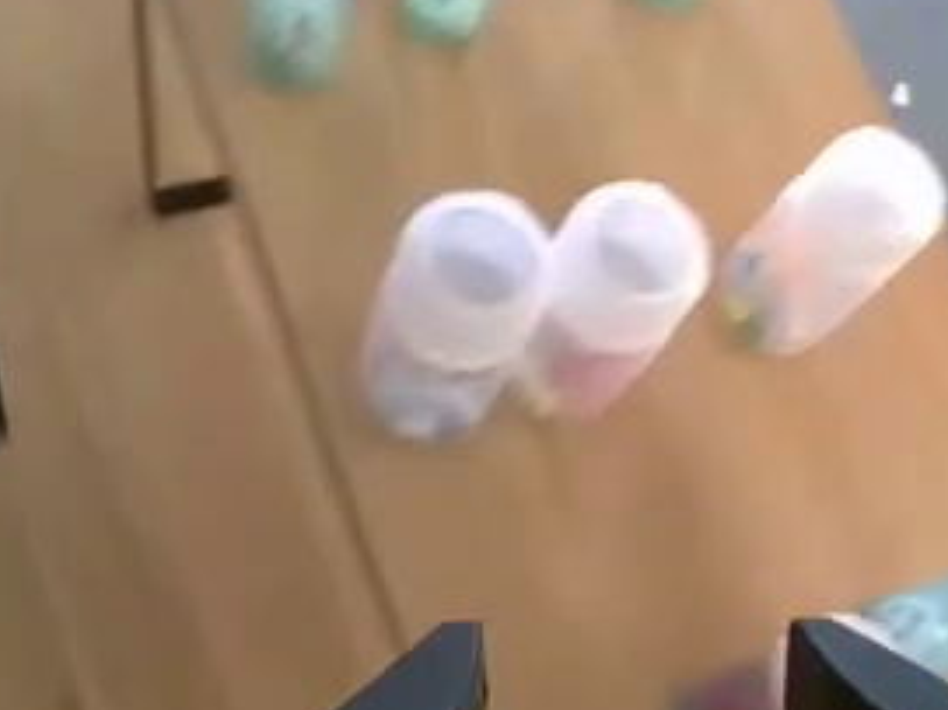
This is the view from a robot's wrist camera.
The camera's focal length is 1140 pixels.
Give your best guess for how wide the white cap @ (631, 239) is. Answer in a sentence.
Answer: A gripper closing on the white cap @ (631, 239) needs an opening of about 3.1 centimetres.
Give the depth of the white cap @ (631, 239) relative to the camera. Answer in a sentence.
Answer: Looking through the camera, the white cap @ (631, 239) is about 23.1 centimetres away.
